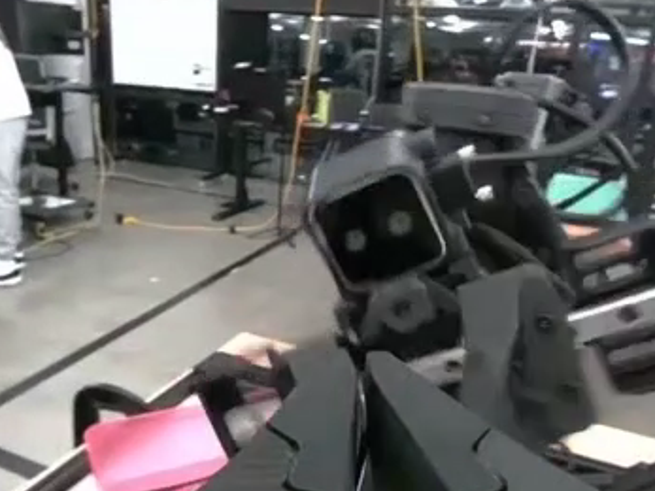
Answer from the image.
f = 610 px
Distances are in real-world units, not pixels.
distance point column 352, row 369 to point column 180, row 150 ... 5.57 metres
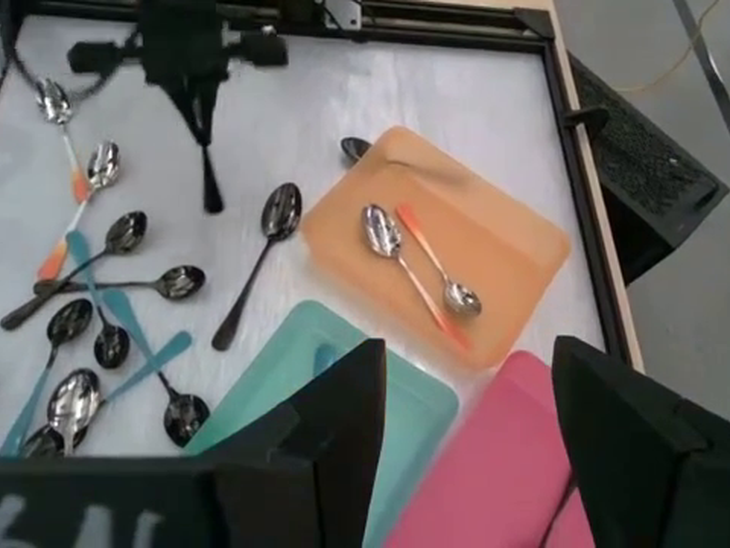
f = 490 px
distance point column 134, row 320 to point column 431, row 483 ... 0.35 metres
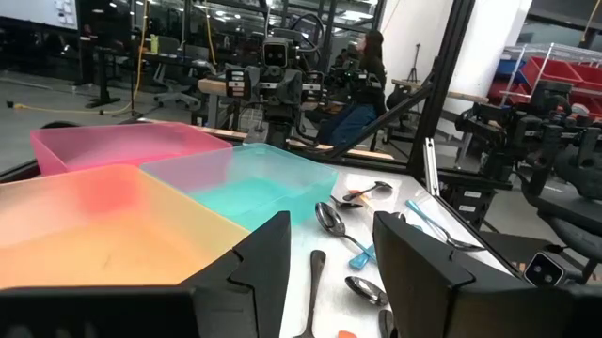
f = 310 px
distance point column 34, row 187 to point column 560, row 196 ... 1.60 metres
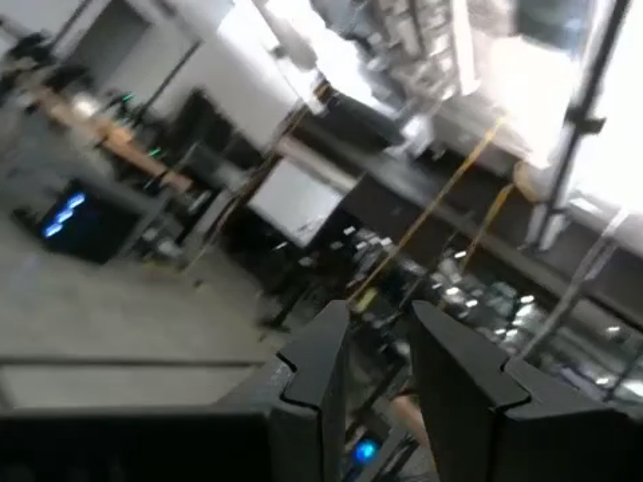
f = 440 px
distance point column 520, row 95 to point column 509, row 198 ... 1.37 metres
